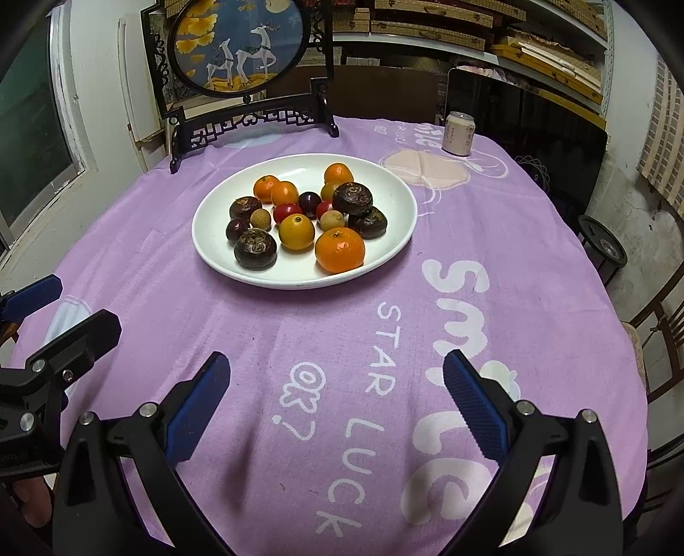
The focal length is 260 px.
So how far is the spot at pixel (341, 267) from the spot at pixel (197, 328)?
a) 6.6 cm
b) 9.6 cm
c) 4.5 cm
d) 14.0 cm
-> d)
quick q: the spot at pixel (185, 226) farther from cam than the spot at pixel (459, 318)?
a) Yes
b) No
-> a)
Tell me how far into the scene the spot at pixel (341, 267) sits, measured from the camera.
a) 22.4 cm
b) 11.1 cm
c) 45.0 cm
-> a)
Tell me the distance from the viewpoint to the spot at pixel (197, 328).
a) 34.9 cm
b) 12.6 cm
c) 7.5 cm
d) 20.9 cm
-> d)
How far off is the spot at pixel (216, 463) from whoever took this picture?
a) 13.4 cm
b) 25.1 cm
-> a)
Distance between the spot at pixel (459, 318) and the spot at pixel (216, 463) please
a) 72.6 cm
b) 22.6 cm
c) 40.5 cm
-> b)
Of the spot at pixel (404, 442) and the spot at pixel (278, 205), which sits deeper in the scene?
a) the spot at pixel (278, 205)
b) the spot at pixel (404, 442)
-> a)
